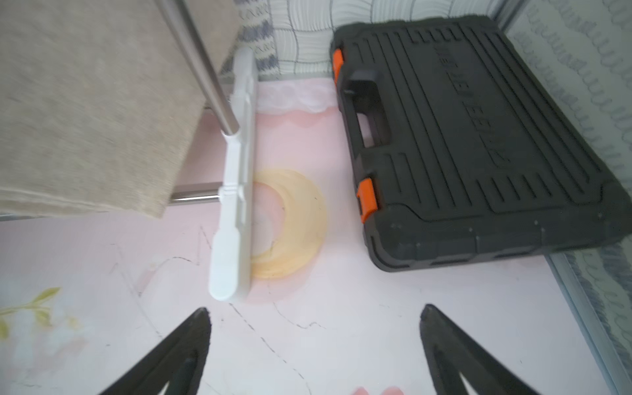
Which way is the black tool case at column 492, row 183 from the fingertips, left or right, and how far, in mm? I'd say 195mm to the right.
